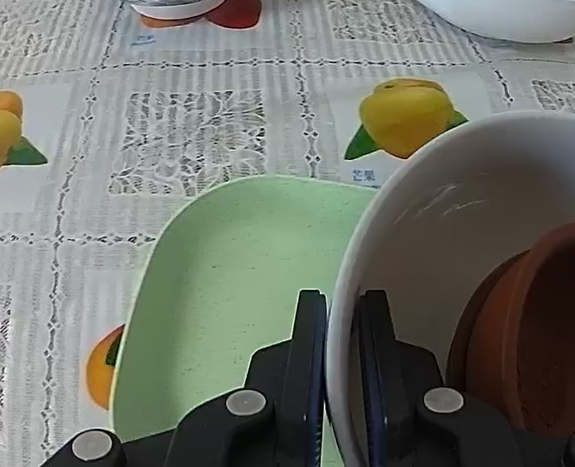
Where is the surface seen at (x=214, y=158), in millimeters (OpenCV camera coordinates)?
(-37, -37, 247)

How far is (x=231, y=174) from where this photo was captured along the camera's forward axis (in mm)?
241

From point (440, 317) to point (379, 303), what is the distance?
0.036 meters

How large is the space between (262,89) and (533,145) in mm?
185

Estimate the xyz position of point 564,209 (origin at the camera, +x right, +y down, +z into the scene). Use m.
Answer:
(0.079, -0.005, 0.128)

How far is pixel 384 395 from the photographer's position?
0.079 meters

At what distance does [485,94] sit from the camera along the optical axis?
269 millimetres

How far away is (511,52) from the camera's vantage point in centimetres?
30.1

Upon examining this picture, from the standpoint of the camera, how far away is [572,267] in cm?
11.2

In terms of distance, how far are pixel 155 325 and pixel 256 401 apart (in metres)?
0.104

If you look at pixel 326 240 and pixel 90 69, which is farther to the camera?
pixel 90 69

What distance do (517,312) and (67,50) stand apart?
0.992 ft

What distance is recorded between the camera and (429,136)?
25.5 centimetres

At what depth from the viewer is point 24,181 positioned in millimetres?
235

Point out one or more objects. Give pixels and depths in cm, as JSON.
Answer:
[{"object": "pale green square plate", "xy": [234, 280], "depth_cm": 20.2}, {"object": "plain white bowl", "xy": [509, 183], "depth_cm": 12.4}]

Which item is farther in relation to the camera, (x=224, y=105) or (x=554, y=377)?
(x=224, y=105)

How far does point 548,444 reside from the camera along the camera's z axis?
7.0cm

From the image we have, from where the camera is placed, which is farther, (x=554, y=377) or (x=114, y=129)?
(x=114, y=129)
